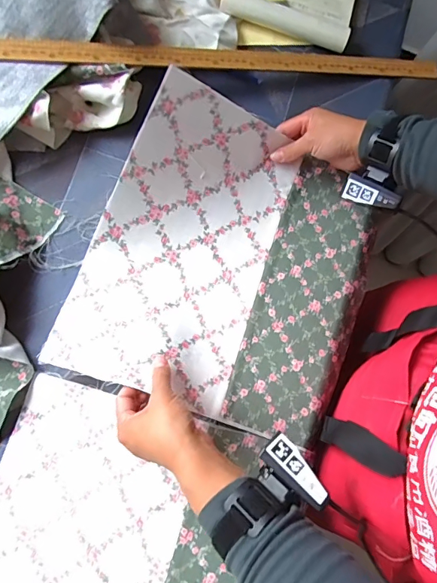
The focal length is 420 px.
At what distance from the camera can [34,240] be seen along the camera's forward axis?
0.527 meters

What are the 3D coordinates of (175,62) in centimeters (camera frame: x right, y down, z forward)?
(-5.5, -29.2, 54.7)

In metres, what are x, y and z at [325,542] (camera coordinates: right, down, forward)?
(0.083, 0.194, 0.325)

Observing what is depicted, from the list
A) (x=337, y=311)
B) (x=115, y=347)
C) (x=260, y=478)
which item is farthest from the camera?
(x=337, y=311)

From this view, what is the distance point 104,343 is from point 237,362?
0.158 m

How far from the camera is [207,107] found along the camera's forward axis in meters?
0.486

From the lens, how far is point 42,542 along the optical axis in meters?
0.466

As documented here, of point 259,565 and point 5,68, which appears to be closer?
point 259,565

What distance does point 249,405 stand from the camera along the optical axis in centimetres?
50.4

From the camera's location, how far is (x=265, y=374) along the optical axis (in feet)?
1.701

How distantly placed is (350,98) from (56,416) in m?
0.588

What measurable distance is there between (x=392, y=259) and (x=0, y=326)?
118.1cm

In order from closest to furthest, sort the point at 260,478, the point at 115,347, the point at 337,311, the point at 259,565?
1. the point at 259,565
2. the point at 260,478
3. the point at 115,347
4. the point at 337,311

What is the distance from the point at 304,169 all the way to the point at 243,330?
229 millimetres

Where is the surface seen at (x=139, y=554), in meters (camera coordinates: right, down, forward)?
(-0.087, 0.289, 0.469)

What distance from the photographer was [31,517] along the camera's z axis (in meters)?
0.470

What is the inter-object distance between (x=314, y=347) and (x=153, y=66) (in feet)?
1.346

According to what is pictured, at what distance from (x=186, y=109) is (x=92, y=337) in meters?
0.278

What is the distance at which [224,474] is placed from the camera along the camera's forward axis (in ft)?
1.209

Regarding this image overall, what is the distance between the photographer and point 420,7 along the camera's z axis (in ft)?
4.449

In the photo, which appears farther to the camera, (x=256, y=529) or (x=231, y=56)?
(x=231, y=56)

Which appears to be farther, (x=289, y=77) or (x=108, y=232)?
(x=289, y=77)

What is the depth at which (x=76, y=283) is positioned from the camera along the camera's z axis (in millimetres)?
508
